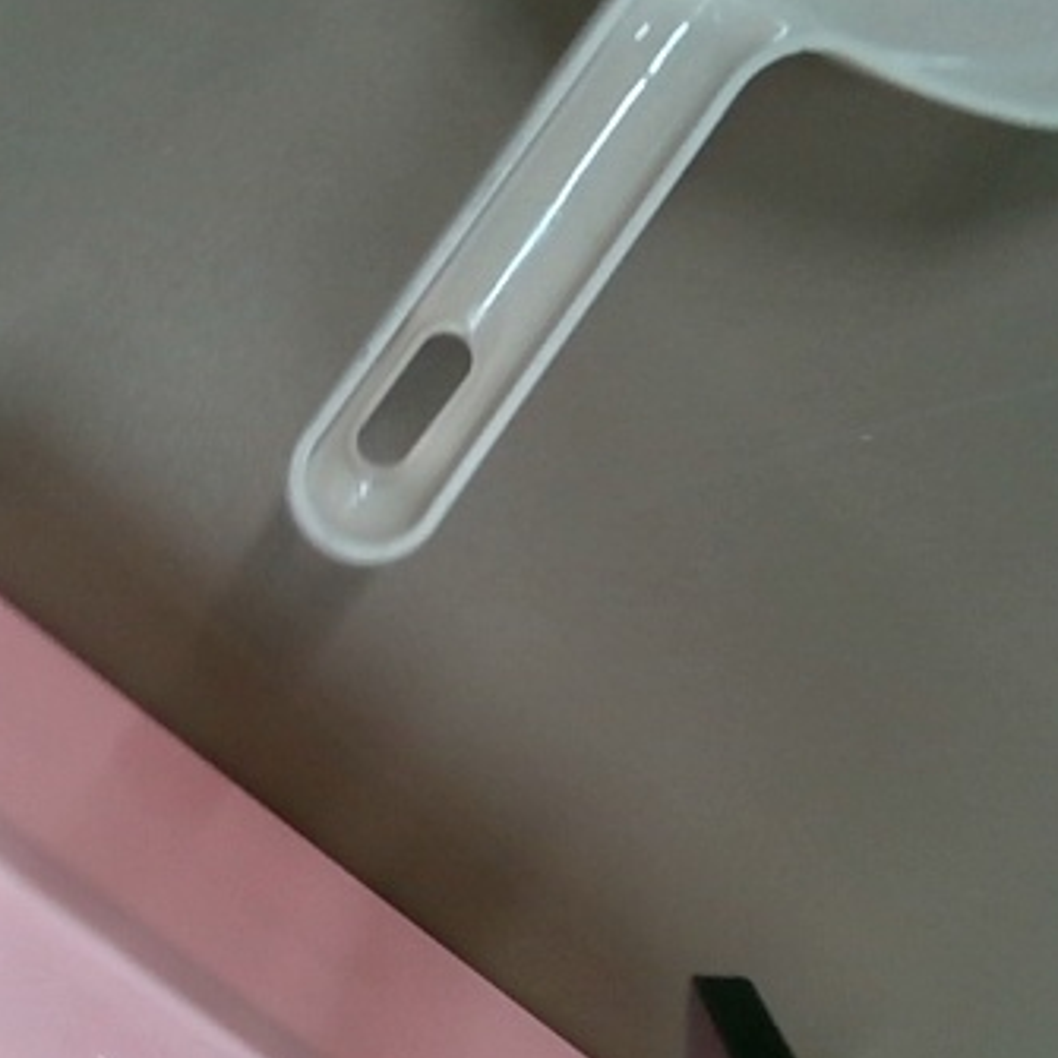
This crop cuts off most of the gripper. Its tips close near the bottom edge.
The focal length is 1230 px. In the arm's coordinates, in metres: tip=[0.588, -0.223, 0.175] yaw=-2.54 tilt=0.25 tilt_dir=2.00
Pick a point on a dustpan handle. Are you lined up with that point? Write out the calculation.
Dustpan handle: pixel (642, 83)
Where the gripper would land: (394, 595)
Error right in the picture ≈ 0.051 m
Error up in the picture ≈ 0.125 m
Picture right, in the arm's axes = (cos(yaw), sin(yaw)) = (cos(-2.54), sin(-2.54)) = (-0.824, -0.566)
Picture up, in the arm's axes = (-sin(yaw), cos(yaw)) = (0.566, -0.824)
Move = error right · picture right + error up · picture up = 0.051 · (-0.824, -0.566) + 0.125 · (0.566, -0.824) = (0.029, -0.132) m
New position = tip + move = (0.588, -0.223) + (0.029, -0.132) = (0.617, -0.355) m
Distance to move = √(0.029² + (-0.132)²) = 0.135 m
Lined up (within 0.02 m)? 0.135 ≥ 0.02, so no
